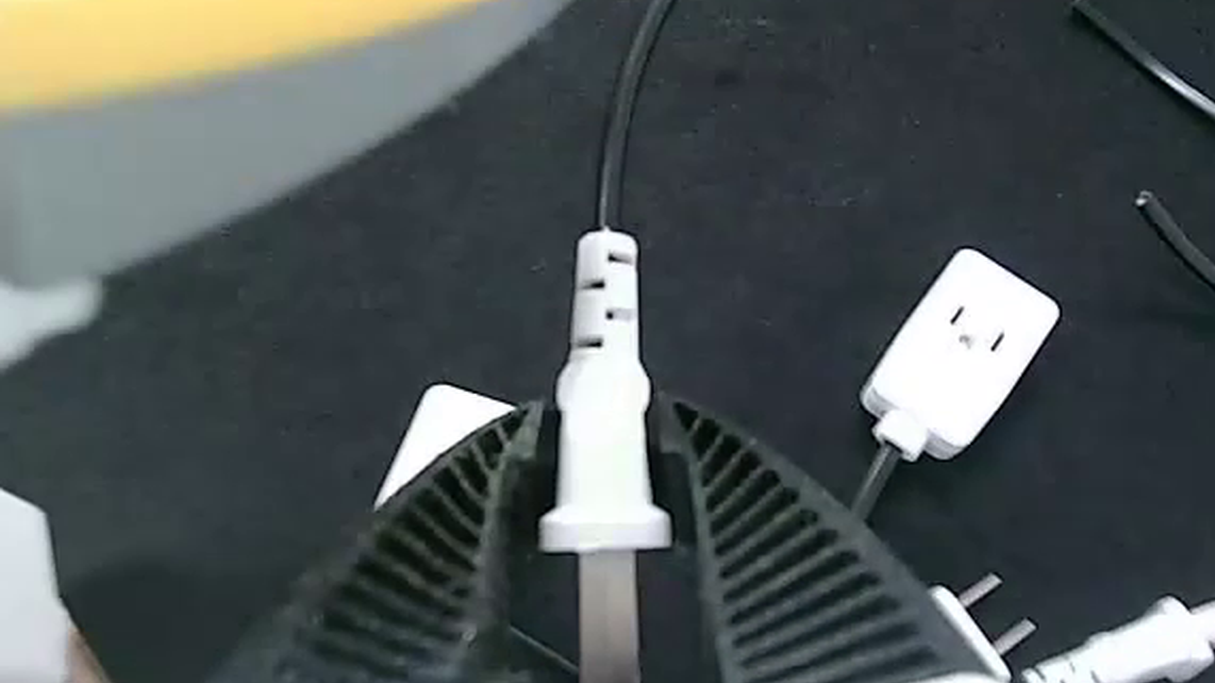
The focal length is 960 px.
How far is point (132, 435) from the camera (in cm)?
23.8
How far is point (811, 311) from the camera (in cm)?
26.6
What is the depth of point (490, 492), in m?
0.111
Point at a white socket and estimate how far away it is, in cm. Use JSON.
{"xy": [962, 347], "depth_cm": 24.3}
